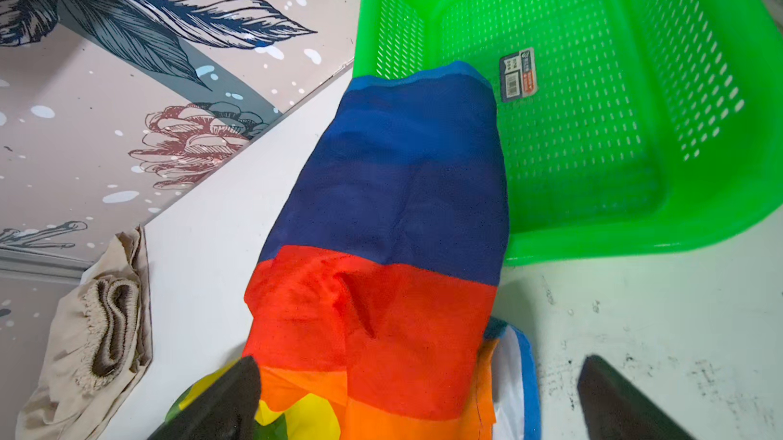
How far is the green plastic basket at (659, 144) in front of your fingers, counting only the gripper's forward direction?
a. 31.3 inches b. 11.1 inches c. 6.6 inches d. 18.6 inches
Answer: c.
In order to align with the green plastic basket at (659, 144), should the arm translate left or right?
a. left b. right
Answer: b.
